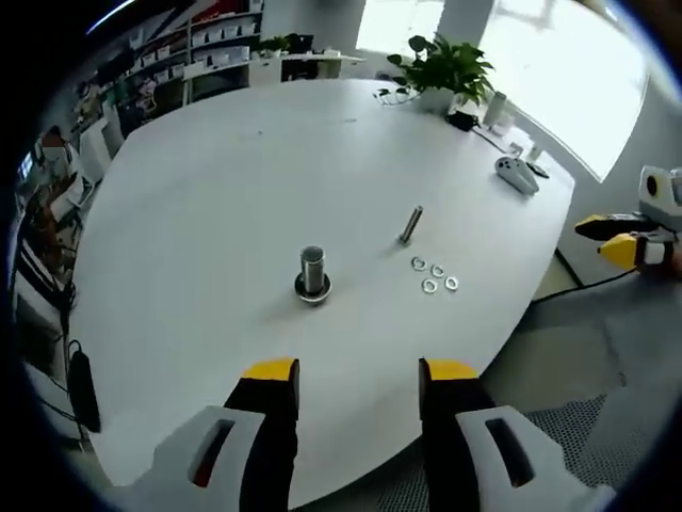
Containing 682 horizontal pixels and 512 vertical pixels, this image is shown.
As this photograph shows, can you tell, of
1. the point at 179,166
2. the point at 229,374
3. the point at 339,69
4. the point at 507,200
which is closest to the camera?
the point at 229,374

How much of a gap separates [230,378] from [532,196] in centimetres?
77.5

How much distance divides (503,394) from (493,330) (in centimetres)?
8.6

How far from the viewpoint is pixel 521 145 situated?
34.25 inches

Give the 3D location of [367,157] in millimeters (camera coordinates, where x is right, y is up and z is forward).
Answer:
(24, 201, 410)

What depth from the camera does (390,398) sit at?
0.18 metres

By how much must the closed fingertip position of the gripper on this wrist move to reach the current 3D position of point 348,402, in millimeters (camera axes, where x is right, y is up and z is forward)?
(-3, -80, 53)

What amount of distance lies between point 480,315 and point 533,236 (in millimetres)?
286

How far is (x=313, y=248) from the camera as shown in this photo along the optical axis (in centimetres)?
18.3

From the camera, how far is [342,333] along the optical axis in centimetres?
21.5

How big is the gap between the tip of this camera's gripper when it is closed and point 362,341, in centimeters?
9.4

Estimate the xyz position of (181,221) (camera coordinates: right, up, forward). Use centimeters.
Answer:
(-25.8, 5.8, 26.0)

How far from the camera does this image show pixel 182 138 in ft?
1.33

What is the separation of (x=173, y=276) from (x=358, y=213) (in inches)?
10.45

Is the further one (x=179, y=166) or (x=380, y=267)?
(x=179, y=166)

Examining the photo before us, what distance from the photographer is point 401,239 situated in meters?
0.29

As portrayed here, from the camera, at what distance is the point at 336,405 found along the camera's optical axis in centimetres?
17.4

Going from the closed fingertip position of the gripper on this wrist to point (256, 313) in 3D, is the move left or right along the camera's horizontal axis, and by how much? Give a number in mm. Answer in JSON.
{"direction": "left", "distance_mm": 99}

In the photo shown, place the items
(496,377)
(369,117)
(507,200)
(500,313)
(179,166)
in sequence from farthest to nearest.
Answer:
(369,117)
(507,200)
(179,166)
(500,313)
(496,377)

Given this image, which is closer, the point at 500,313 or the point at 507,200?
the point at 500,313

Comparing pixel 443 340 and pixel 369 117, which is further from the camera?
pixel 369 117

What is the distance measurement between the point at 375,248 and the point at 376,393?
17.0 cm

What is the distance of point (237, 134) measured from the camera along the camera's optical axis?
41.9cm

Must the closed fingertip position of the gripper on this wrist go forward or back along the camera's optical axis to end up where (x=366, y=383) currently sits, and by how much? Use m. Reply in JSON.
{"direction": "forward", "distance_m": 0.065}

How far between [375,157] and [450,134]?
1.271 feet

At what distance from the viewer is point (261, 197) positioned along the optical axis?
304mm

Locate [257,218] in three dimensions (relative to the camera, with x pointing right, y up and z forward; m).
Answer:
(-0.132, 0.057, 0.282)
